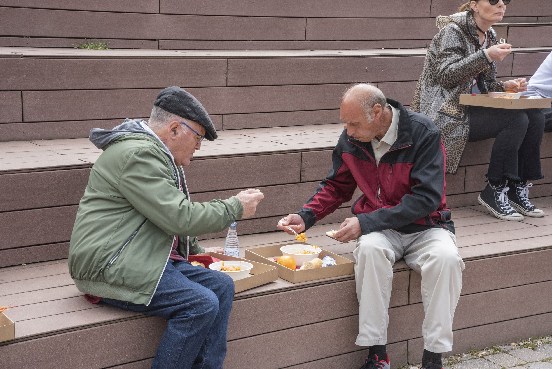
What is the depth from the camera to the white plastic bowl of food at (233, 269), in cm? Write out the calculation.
Edges: (209, 266), (253, 266)
Actual size across the view ≈ 19.0 cm
Apparent size = 253 − 209 = 44 px
Focal length ≈ 580 px
Depth = focal length × actual size ÷ apparent size = 580 × 19.0 ÷ 44 = 250.5 cm
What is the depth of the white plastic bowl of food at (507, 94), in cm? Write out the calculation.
Edges: (487, 94), (520, 95)
Actual size across the view ≈ 19.5 cm
Apparent size = √((520 − 487)² + (95 − 94)²) = 33 px
Depth = focal length × actual size ÷ apparent size = 580 × 19.5 ÷ 33 = 342.7 cm
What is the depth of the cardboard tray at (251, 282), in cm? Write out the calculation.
Edges: (198, 254), (277, 272)
Actual size across the view ≈ 35.4 cm
Apparent size = √((277 − 198)² + (272 − 254)²) = 81 px
Depth = focal length × actual size ÷ apparent size = 580 × 35.4 ÷ 81 = 253.5 cm
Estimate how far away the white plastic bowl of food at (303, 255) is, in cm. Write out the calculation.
Edges: (280, 250), (321, 250)
Actual size across the view ≈ 20.0 cm
Apparent size = 321 − 280 = 41 px
Depth = focal length × actual size ÷ apparent size = 580 × 20.0 ÷ 41 = 282.9 cm
